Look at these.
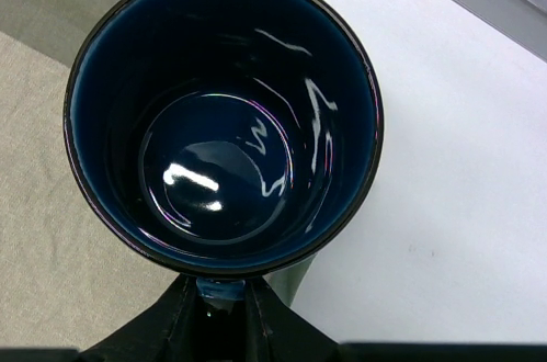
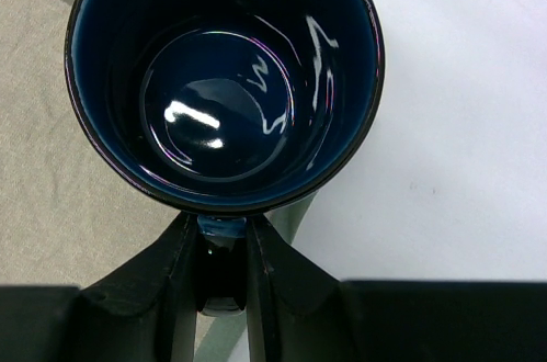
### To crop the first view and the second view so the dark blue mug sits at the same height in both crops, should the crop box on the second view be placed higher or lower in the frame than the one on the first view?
Higher

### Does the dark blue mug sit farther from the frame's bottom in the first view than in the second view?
No

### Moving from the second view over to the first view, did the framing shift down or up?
Up

